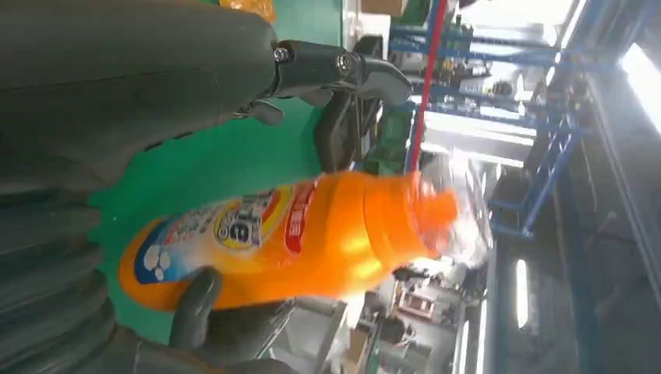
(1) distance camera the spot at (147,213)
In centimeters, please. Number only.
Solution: 36.2
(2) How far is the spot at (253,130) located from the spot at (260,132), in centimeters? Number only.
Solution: 2.6
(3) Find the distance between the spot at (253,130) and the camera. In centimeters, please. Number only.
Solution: 54.0
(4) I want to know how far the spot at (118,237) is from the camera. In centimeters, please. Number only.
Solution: 33.2
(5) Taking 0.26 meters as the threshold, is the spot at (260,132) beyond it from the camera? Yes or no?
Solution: Yes.
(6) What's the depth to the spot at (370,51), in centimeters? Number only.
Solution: 93.6
